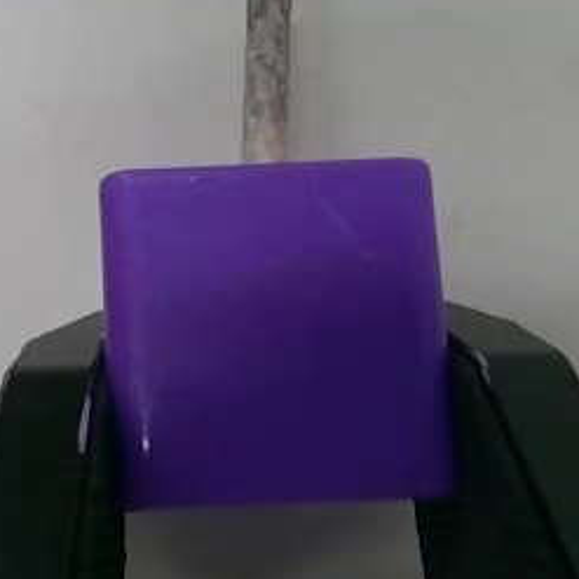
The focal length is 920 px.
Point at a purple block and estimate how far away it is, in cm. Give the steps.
Location: (282, 329)
Edge pixels: (106, 341), (443, 327)
Apparent size = √((443 - 106)² + (341 - 327)²) = 337 px
Physical size ≈ 2.9 cm
Depth = focal length × physical size / apparent size = 920 × 2.9 / 337 = 7.9 cm
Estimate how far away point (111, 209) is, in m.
0.081
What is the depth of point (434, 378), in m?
0.077
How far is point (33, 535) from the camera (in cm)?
6.3
